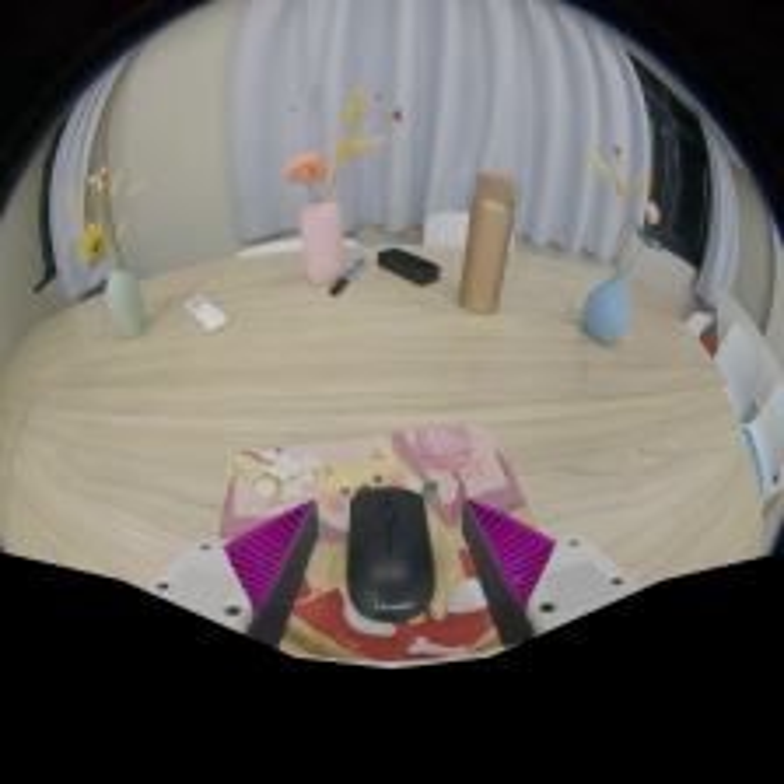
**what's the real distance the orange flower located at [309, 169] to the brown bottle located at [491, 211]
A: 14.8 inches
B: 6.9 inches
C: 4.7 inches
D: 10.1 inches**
D

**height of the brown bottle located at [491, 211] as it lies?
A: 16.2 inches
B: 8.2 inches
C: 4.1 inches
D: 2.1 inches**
B

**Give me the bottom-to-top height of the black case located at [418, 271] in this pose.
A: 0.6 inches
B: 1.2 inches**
B

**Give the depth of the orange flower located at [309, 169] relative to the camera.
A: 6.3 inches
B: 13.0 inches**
B

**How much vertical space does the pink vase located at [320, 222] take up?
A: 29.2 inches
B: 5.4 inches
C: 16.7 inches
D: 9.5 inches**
B

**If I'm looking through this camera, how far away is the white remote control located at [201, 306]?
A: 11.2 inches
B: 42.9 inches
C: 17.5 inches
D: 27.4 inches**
C

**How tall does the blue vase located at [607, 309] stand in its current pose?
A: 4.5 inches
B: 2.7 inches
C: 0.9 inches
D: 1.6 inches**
A

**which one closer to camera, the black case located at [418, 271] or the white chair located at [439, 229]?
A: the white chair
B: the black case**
B

